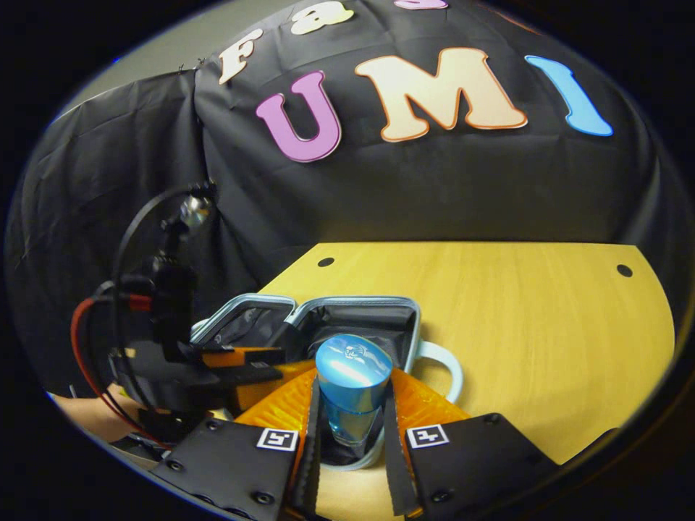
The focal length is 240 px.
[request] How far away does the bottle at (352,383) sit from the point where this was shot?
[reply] Roughly 0.093 m
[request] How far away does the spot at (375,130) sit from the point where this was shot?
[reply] Roughly 0.531 m
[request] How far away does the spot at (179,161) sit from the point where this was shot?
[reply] Roughly 0.658 m
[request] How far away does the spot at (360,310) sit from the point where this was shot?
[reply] Roughly 0.423 m
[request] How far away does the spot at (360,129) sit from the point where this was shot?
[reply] Roughly 0.545 m
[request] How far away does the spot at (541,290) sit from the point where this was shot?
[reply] Roughly 0.370 m
